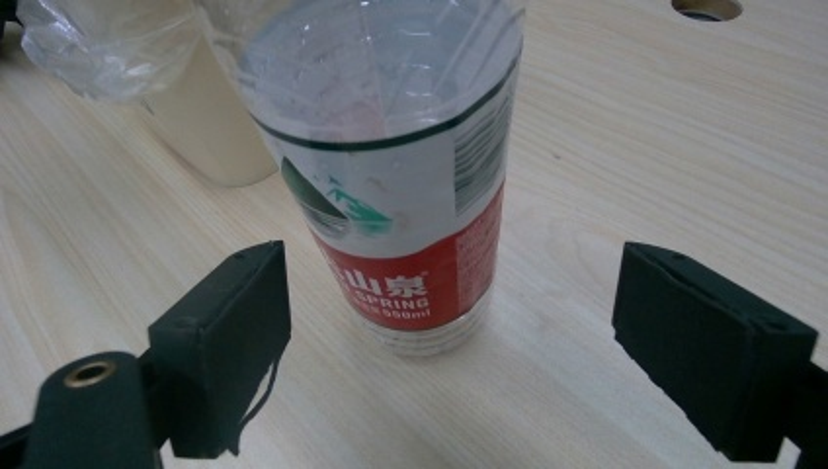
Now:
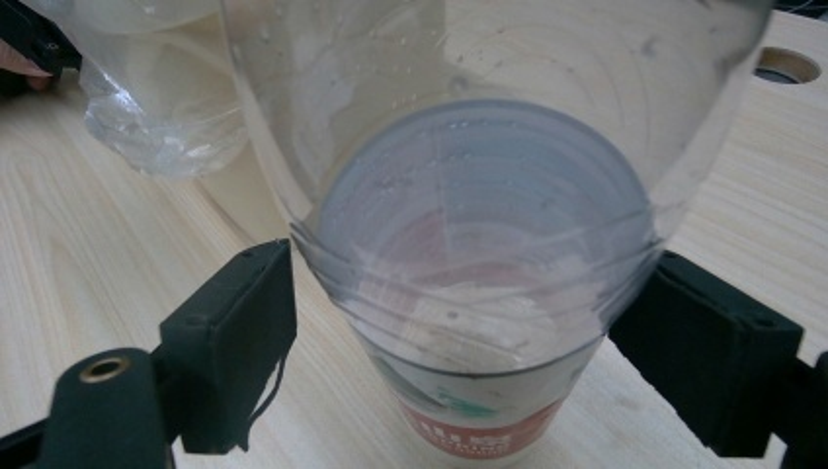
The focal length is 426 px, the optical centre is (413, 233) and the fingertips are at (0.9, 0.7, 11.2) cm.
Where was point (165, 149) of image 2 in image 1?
[105, 68]
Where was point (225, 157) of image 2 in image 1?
[167, 77]
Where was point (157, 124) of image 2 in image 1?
[95, 42]
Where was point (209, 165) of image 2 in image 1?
[152, 85]
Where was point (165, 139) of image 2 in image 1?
[104, 58]
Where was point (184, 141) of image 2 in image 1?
[124, 60]
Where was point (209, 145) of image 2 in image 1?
[150, 64]
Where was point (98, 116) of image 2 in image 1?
[37, 40]
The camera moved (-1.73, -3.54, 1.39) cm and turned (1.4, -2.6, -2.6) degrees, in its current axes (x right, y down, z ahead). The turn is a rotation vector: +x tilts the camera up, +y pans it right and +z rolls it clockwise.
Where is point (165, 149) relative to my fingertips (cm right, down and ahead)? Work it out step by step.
In image 1: (105, 68)
Lens distortion: small
With the camera's turn undone = (105, 68) rotated by (-1.4, 2.6, 2.6) degrees = (143, 72)
Shift in y = 72 - 149 = -77 px
Pixels from centre = 72 - 233 = -161 px
Depth = (focal length * move down - pixels from centre * move ahead) / shift = (426 * (-3.54) - (-161) * 1.39) / (-77) = (-1508.04 - (-223.79)) / (-77) = -1284.25 / (-77) = 16.7 cm
Right of the camera = (x - centre x) * depth / focal length = (165 - 413) * 16.7 / 426 = -9.7 cm
Down from the camera = (y - centre y) * depth / focal length = (149 - 233) * 16.7 / 426 = -3.3 cm
Offset = (right, down, depth) - fingertips = (-9.7, -3.3, 16.7) - (0.9, 0.7, 11.2) = (-10.6, -4.0, 5.5) cm
Between the fingers? no
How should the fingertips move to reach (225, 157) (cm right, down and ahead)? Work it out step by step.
In image 1: (167, 77)
Lens distortion: small
With the camera's turn undone = (167, 77) rotated by (-1.4, 2.6, 2.6) degrees = (201, 82)
Shift in y = 82 - 157 = -75 px
Pixels from centre = 82 - 233 = -151 px
Depth = (focal length * move down - pixels from centre * move ahead) / shift = (426 * (-3.54) - (-151) * 1.39) / (-75) = (-1508.04 - (-209.89)) / (-75) = -1298.15 / (-75) = 17.3 cm
Right of the camera = (x - centre x) * depth / focal length = (225 - 413) * 17.3 / 426 = -7.6 cm
Down from the camera = (y - centre y) * depth / focal length = (157 - 233) * 17.3 / 426 = -3.1 cm
Offset = (right, down, depth) - fingertips = (-7.6, -3.1, 17.3) - (0.9, 0.7, 11.2) = (-8.5, -3.8, 6.1) cm
Between the fingers? no
